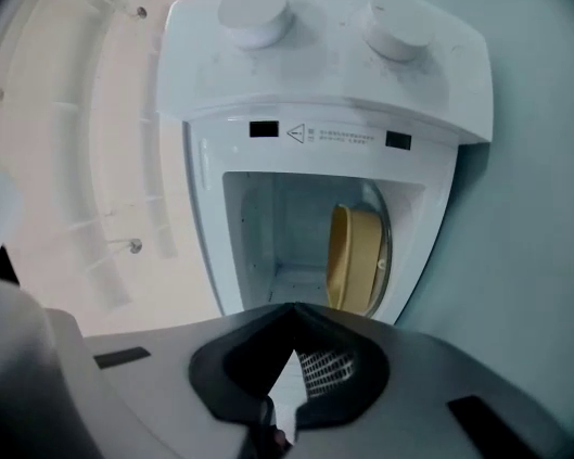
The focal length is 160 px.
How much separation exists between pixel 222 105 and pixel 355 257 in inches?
7.89

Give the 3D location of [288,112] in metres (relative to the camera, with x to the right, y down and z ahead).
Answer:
(0.000, -0.080, 0.098)

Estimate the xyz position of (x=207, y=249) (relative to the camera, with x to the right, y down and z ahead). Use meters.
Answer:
(-0.082, 0.020, 0.161)

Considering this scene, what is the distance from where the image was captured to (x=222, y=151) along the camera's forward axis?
0.392 feet

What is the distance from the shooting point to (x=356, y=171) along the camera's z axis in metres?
0.116

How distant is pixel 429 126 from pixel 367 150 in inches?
1.94

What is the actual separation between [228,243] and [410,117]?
0.179 meters

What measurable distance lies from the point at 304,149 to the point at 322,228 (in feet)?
1.084

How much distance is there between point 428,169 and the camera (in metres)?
0.106

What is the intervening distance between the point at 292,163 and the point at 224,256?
11.3 centimetres

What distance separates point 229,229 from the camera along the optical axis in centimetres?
15.1

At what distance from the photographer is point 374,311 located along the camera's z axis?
196mm

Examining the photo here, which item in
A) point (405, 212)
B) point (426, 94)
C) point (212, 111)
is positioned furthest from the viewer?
point (405, 212)

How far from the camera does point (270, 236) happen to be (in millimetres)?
412

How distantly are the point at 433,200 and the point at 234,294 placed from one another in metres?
0.232

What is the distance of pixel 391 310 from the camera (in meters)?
0.176

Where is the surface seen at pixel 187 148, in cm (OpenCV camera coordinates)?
(-8.6, -6.9, 11.9)

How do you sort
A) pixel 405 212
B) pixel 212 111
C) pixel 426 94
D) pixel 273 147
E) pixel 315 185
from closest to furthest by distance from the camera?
pixel 426 94, pixel 212 111, pixel 273 147, pixel 405 212, pixel 315 185

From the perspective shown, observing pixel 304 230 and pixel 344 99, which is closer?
pixel 344 99

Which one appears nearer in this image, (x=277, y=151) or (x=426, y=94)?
(x=426, y=94)

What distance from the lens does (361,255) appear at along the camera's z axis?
0.193 metres

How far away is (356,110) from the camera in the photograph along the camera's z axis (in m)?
0.082

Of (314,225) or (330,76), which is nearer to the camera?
(330,76)
